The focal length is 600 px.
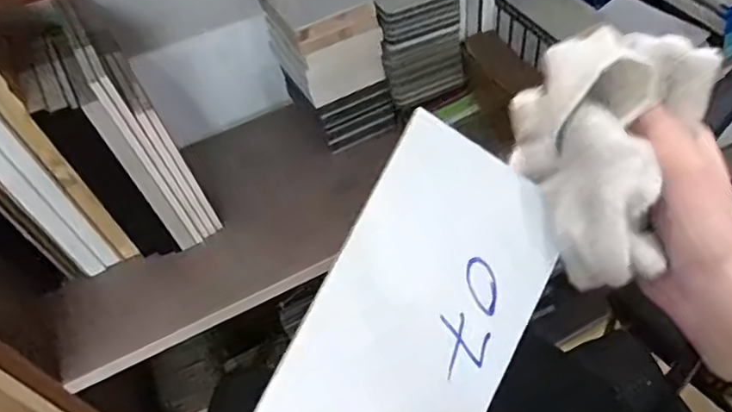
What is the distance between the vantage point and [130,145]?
648 mm

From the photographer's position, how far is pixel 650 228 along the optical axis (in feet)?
0.87

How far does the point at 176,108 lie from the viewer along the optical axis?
34.04 inches

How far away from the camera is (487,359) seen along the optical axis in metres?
0.25

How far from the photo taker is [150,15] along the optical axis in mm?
828

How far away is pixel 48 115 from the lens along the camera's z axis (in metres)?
0.61

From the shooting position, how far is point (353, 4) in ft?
2.34

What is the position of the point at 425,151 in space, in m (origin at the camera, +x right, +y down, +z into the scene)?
(0.026, -0.022, 0.253)

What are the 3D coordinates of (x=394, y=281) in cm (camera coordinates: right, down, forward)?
(1.3, 3.2, 24.8)

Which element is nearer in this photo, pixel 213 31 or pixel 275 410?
pixel 275 410

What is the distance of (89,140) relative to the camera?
63.4 centimetres

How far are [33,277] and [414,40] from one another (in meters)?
0.51

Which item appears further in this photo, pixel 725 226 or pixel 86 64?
pixel 86 64

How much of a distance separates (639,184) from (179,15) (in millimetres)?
733

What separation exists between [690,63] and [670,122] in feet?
0.10

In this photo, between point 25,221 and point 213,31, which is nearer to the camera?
point 25,221

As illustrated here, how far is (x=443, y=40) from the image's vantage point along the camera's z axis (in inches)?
30.52

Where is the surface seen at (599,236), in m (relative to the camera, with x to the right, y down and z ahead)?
(0.100, 0.013, 0.243)

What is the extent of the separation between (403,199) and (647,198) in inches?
3.99

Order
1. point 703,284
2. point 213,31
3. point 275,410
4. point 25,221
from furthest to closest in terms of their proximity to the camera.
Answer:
point 213,31
point 25,221
point 703,284
point 275,410

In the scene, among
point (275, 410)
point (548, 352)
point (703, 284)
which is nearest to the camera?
point (275, 410)

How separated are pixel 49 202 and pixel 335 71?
33.7 centimetres

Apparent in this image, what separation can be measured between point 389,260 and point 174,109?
0.68 meters
